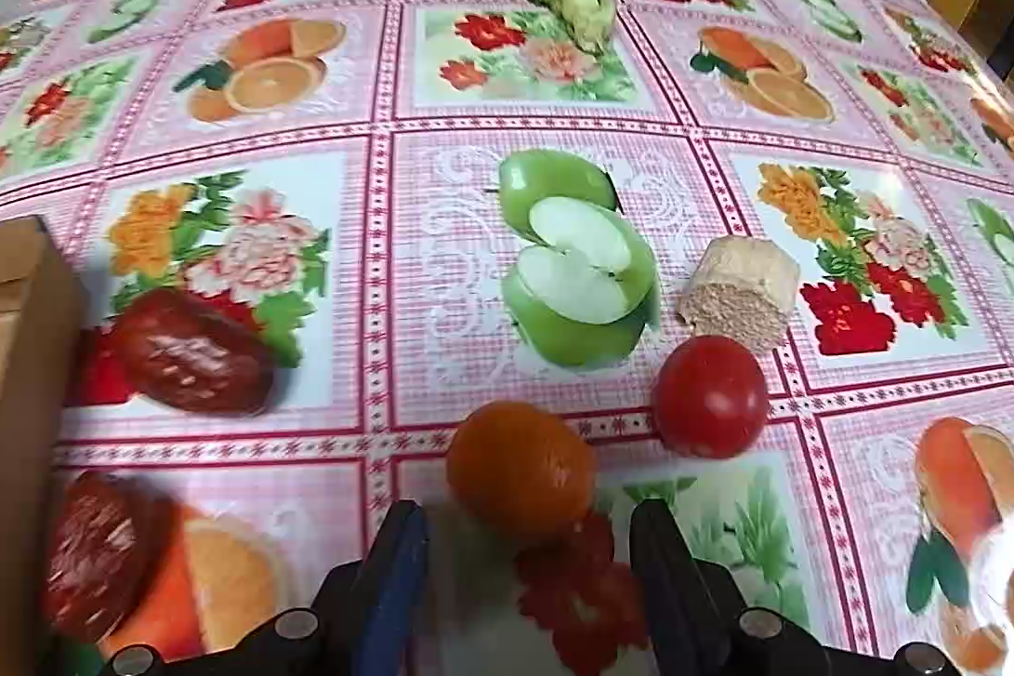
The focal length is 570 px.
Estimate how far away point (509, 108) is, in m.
0.21
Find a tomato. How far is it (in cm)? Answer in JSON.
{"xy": [707, 390], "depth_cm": 13.2}
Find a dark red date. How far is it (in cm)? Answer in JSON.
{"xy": [186, 356], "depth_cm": 12.2}
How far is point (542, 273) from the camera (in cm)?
17.1
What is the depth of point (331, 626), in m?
0.08
